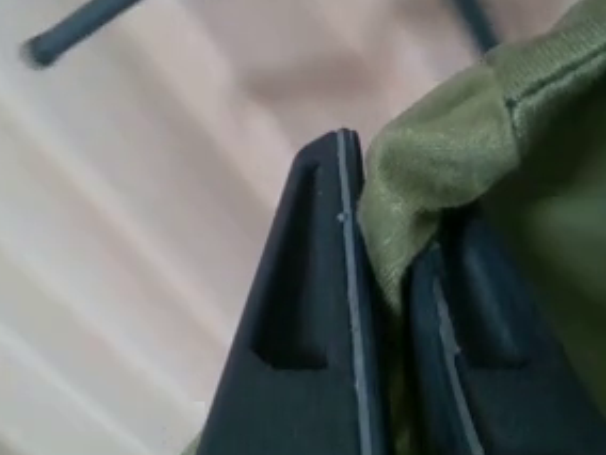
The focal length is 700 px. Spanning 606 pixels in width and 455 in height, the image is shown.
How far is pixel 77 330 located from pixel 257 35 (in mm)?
493

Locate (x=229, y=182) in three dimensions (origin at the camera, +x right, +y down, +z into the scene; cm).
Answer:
(-7.4, -4.8, 71.6)

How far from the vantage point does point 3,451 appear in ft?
3.75

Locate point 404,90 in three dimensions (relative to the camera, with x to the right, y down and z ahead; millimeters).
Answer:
(91, -123, 615)

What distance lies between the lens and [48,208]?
2.546 feet

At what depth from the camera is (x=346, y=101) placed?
635 millimetres

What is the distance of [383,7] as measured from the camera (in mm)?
569

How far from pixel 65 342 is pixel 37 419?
20.8 centimetres

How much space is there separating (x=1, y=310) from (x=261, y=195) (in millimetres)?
416

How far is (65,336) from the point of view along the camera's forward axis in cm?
91.9

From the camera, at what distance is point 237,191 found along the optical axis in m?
0.72

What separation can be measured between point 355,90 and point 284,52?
0.07 meters

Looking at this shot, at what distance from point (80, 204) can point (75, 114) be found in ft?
0.38

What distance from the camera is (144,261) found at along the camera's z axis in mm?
810

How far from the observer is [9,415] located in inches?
42.19

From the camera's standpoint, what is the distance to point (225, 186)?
71.9 centimetres

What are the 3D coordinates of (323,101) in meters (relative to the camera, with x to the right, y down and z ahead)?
(0.020, -0.118, 0.639)

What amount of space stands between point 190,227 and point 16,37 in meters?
0.26
